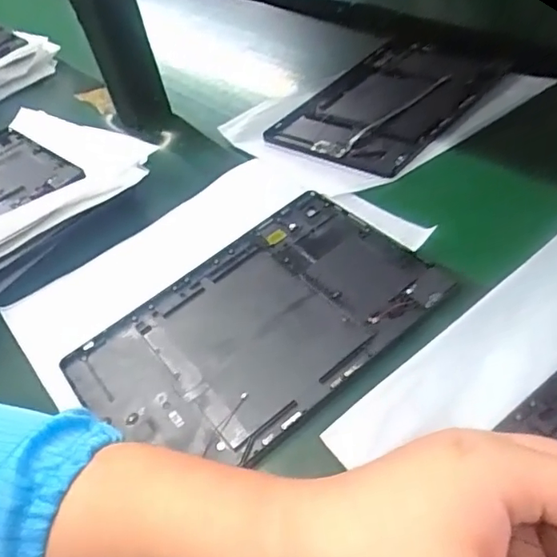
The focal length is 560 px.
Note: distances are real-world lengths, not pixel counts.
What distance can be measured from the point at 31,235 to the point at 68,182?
0.184 ft

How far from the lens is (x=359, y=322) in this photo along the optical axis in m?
0.367

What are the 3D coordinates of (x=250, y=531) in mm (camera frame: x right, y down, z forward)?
(-11, 100, 220)

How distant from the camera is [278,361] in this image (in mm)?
357

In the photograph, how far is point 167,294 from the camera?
417 millimetres

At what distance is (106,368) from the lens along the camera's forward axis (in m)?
0.384

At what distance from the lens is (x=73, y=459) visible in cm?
26.1

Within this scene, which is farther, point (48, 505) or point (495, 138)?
point (495, 138)

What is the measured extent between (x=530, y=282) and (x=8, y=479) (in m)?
0.312

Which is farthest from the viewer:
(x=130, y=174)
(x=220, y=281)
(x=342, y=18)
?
(x=342, y=18)

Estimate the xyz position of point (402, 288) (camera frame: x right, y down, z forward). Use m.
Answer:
(0.083, 0.007, 0.376)

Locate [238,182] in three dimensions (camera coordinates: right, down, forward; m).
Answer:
(-0.038, -0.089, 0.519)

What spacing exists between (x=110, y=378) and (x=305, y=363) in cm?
13.3

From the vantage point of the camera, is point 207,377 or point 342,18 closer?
point 207,377

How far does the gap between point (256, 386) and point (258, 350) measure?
2.9cm

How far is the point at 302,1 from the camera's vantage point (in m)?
0.886

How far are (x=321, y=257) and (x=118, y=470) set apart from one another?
21.7 cm

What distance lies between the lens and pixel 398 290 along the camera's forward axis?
37.5 centimetres

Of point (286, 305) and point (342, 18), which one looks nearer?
point (286, 305)

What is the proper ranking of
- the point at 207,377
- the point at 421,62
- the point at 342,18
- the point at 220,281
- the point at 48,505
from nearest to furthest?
1. the point at 48,505
2. the point at 207,377
3. the point at 220,281
4. the point at 421,62
5. the point at 342,18

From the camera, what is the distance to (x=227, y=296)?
0.409 m

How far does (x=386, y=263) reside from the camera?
0.394 metres

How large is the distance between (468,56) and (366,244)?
0.354m
